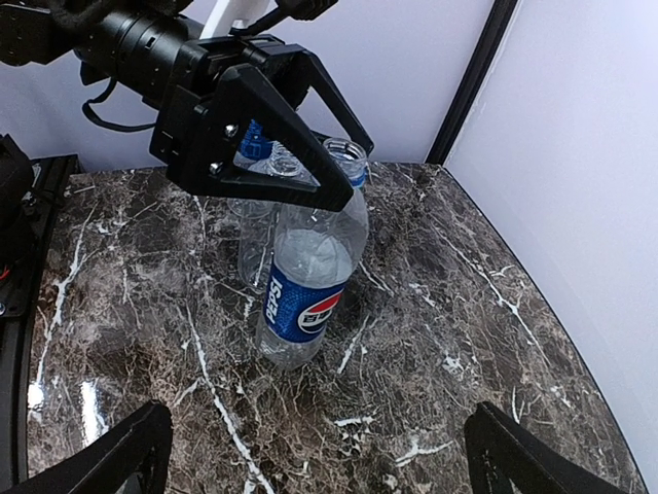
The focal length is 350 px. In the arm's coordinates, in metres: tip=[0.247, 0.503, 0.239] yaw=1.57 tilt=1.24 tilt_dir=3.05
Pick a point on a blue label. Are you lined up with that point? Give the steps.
Blue label: at (298, 311)
Where the gripper would land if lowered straight down: (259, 489)
Gap right in the image ≈ 0.010 m
Gap up in the image ≈ 0.118 m
Image right, in the arm's axes = (cos(yaw), sin(yaw)) = (cos(1.57), sin(1.57)) = (0.001, 1.000)
Image up, in the arm's axes = (-sin(yaw), cos(yaw)) = (-1.000, 0.001)
Move = gap right * image right + gap up * image up = 0.010 * (0.001, 1.000) + 0.118 * (-1.000, 0.001) = (-0.118, 0.010) m
Goal = tip + move = (0.247, 0.503) + (-0.118, 0.010) = (0.129, 0.513) m
Distance to move = sqrt((-0.118)^2 + 0.010^2) = 0.118 m
Lined up (within 0.02 m)? 0.118 >= 0.02, so no
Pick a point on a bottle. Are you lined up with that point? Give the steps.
Bottle: at (319, 244)
Where the gripper would land if lowered straight down: (259, 489)
Gap right in the image ≈ 0.013 m
Gap up in the image ≈ 0.135 m
Image right, in the arm's axes = (cos(yaw), sin(yaw)) = (cos(1.57), sin(1.57)) = (0.001, 1.000)
Image up, in the arm's axes = (-sin(yaw), cos(yaw)) = (-1.000, 0.001)
Move = gap right * image right + gap up * image up = 0.013 * (0.001, 1.000) + 0.135 * (-1.000, 0.001) = (-0.135, 0.013) m
Goal = tip + move = (0.247, 0.503) + (-0.135, 0.013) = (0.112, 0.516) m
Distance to move = sqrt((-0.135)^2 + 0.013^2) = 0.136 m
Lined up (within 0.02 m)? 0.136 >= 0.02, so no
